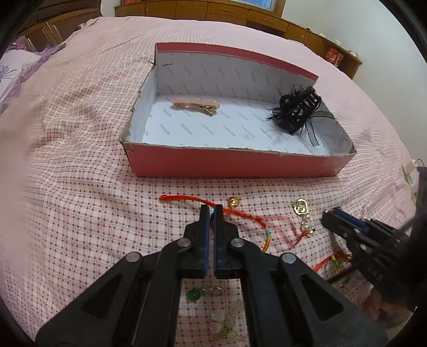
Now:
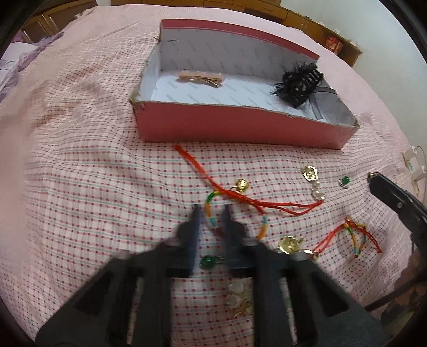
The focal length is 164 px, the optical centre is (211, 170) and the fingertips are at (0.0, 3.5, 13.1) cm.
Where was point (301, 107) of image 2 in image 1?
[297, 133]
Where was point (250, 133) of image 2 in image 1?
[239, 171]
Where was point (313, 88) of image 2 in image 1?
[310, 113]
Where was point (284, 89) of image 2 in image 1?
[280, 114]
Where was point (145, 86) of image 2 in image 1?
[137, 120]
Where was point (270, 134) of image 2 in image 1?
[260, 171]
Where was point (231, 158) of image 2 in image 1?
[220, 195]
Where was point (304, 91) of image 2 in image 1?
[301, 116]
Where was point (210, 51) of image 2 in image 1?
[205, 74]
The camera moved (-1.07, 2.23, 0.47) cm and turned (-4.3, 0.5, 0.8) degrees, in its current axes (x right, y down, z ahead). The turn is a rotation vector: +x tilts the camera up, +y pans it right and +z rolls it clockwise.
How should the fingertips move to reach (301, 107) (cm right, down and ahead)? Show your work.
Same point in image 1: (297, 133)
Lens distortion: too large to triangulate
Estimated depth ≈ 21.9 cm
Right of the camera ≈ 14.3 cm
Down from the camera ≈ -10.0 cm
Offset = (right, down, depth) - fingertips = (14.3, -10.0, 21.9) - (0.0, 3.5, 13.1) = (14.3, -13.5, 8.8) cm
Between the fingers? no
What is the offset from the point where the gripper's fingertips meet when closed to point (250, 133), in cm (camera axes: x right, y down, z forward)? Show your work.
Same point in image 1: (239, 171)
Lens distortion: small
With the camera's turn undone = (239, 171) rotated by (4.3, -0.5, -0.8) degrees = (238, 158)
Disparity in y = 158 - 133 = 25 px
Pixels from centre = 158 - 170 = -12 px
Depth = (focal length * move down - pixels from centre * move ahead) / disparity = (164 * 2.23 - (-12) * 0.47) / 25 = (365.72 - (-5.64)) / 25 = 371.36 / 25 = 14.9 cm
Right of the camera ≈ 3.7 cm
Down from the camera ≈ -3.5 cm
Offset = (right, down, depth) - fingertips = (3.7, -3.5, 14.9) - (0.0, 3.5, 13.1) = (3.7, -7.0, 1.8) cm
Between the fingers? no
